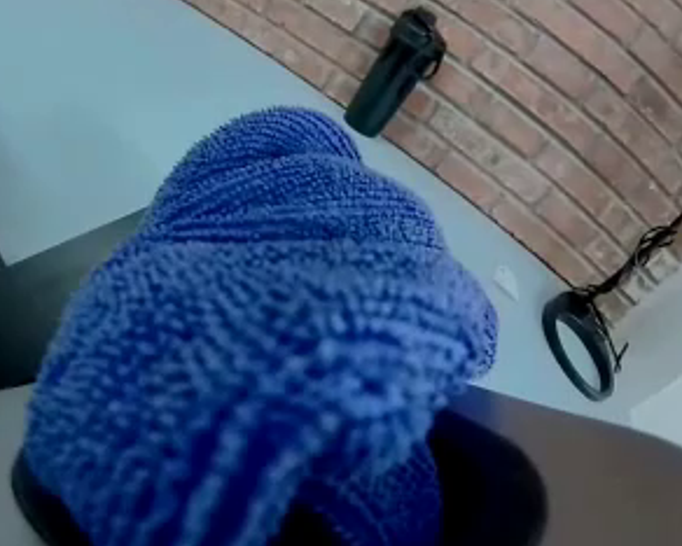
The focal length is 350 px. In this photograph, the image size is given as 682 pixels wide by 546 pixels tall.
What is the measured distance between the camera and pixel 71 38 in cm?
27.4

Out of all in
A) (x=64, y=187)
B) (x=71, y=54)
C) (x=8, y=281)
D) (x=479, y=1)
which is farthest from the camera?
(x=479, y=1)

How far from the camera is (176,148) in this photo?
0.281 m

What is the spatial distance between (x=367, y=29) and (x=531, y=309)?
499mm

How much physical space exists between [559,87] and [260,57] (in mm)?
512

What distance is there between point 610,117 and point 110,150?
0.674 m

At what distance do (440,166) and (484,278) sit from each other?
23.6 cm

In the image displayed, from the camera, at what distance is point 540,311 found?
490 millimetres

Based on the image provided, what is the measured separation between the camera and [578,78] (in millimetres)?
448

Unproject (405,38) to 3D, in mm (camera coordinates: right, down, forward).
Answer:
(101, -321, 424)

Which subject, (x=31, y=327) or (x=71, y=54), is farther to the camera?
(x=71, y=54)

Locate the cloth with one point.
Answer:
(262, 341)

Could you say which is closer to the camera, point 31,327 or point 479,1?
point 31,327

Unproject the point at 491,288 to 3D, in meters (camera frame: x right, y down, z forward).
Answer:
(0.190, 0.024, 0.449)

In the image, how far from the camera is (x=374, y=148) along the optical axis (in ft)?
1.763

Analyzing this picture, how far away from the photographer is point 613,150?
0.491 meters

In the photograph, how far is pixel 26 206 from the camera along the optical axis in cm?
16.7

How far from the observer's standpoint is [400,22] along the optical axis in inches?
16.79
